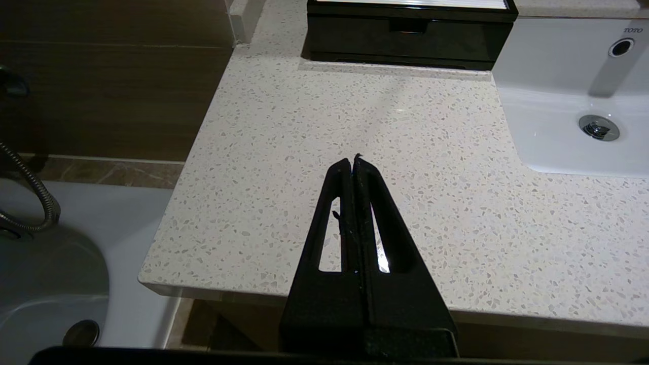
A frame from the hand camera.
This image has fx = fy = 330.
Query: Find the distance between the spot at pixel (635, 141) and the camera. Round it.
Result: 52 cm.
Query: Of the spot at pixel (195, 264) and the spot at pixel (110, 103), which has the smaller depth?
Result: The spot at pixel (195, 264).
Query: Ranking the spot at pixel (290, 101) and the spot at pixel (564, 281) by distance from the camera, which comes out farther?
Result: The spot at pixel (290, 101).
